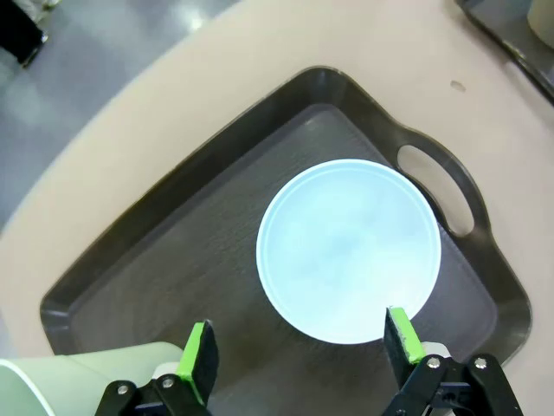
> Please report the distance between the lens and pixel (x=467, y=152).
0.234 m
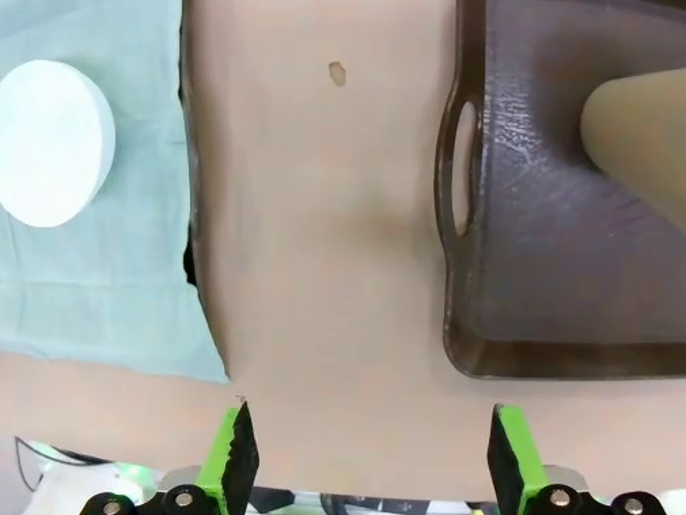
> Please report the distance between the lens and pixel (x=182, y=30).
0.275 m
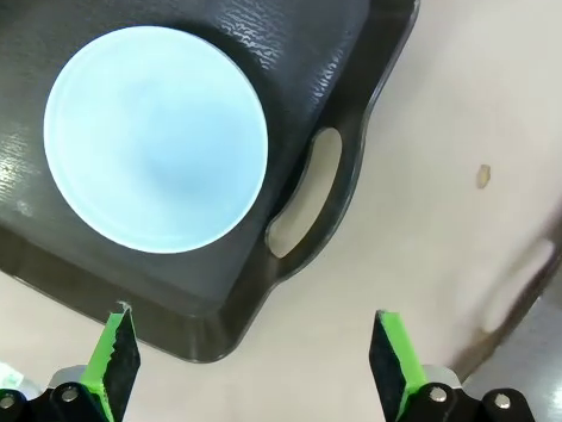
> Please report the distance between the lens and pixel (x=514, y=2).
0.209 m
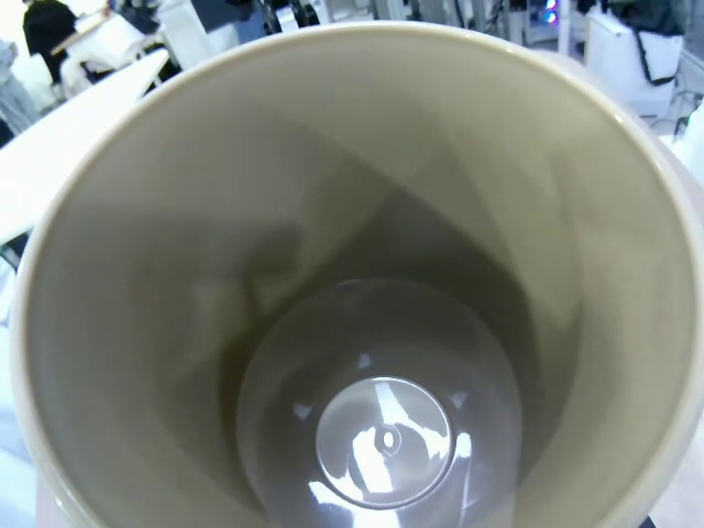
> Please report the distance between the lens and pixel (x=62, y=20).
2.712 m
